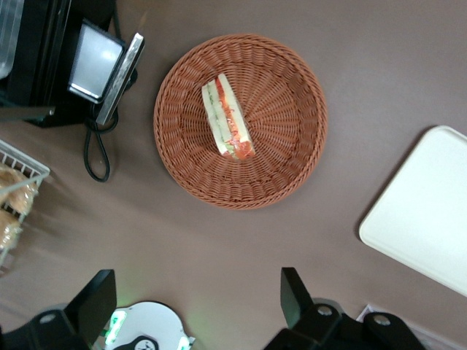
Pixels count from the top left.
### side-to-side offset of the basket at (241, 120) from fingertips
Measure in cm.
right: 2.2 cm

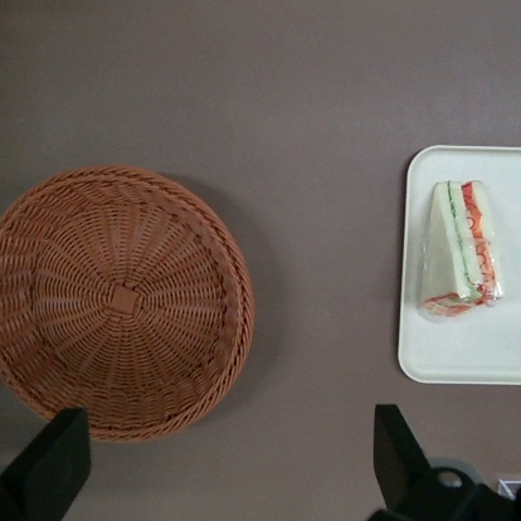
### side-to-side offset of the basket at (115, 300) from fingertips
Measure in cm.
left: 18.9 cm

